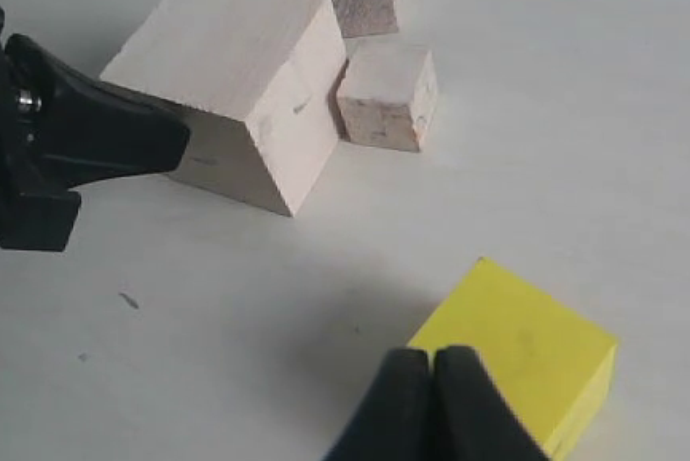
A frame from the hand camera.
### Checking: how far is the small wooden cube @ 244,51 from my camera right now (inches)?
14.0 in

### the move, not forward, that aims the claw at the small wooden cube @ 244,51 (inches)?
Left by 3.1 in; up by 0.3 in

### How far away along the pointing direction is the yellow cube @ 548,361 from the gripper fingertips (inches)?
5.3 in

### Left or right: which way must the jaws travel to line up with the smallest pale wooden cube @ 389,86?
Left

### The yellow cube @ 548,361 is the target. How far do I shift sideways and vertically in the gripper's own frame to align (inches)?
Right by 1.8 in; down by 3.1 in

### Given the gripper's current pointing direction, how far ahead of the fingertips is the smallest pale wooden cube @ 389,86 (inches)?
10.9 in

